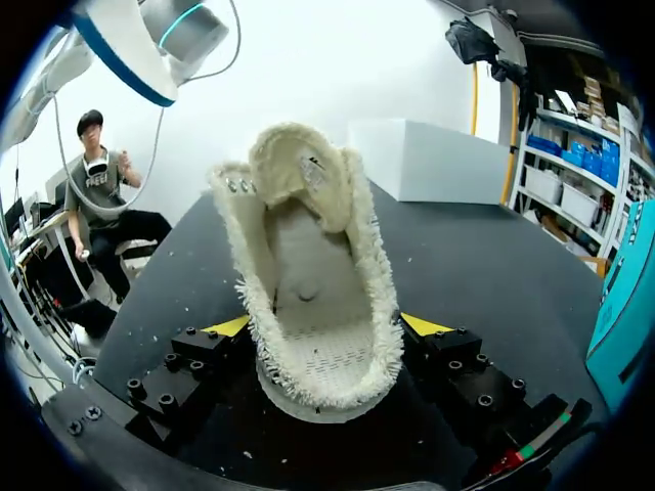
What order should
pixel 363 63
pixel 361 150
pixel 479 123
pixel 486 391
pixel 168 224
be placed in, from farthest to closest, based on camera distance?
pixel 479 123 > pixel 363 63 > pixel 168 224 > pixel 361 150 > pixel 486 391

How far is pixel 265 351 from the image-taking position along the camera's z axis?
0.077 metres

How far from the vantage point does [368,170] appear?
484mm

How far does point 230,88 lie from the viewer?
1077mm

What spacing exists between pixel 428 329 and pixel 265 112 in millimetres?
1527

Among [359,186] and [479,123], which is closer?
[359,186]

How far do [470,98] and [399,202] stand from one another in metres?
1.838

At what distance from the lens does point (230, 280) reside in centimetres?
17.2

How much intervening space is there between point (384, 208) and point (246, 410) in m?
0.308

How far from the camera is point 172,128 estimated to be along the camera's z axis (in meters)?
1.098

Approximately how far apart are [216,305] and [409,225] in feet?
0.792

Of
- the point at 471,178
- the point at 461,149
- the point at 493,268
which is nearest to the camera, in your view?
the point at 493,268

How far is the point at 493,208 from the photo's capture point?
1.204ft

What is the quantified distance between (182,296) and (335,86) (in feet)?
5.091

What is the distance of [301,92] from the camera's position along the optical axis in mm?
1199

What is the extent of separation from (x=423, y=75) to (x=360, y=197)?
1815 millimetres

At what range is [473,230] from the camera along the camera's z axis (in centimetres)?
26.5

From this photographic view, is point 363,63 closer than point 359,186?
No

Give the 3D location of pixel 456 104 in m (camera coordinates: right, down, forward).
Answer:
(1.066, -1.147, 1.294)

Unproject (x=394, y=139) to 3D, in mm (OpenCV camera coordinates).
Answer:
(114, -179, 333)

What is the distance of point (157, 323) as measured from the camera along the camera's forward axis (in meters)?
0.120

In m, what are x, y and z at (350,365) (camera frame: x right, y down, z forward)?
(0.011, 0.062, 0.097)
